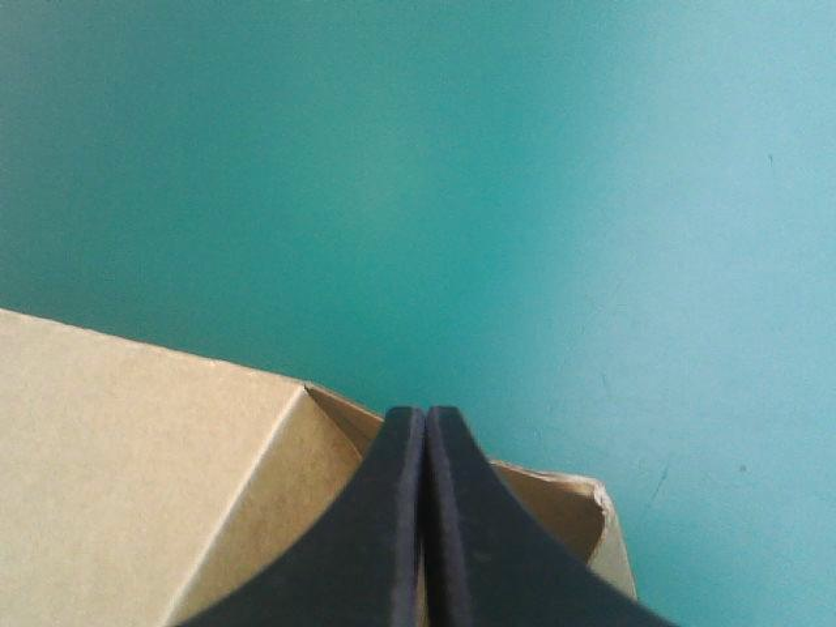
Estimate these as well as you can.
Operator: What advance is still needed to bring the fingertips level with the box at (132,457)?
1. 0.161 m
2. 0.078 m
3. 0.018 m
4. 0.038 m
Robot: 2.
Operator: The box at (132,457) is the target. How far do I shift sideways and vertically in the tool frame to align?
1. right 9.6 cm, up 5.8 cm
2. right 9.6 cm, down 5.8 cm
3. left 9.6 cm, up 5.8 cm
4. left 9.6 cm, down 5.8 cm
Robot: 4.
